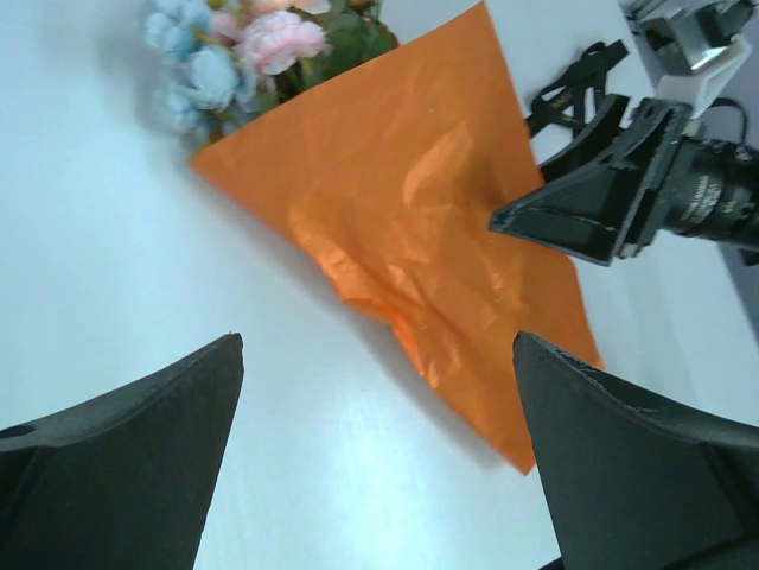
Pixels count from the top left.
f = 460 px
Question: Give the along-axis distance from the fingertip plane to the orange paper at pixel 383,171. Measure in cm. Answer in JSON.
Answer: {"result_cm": 19.8}

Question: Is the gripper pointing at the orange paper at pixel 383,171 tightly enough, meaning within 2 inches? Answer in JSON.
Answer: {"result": false}

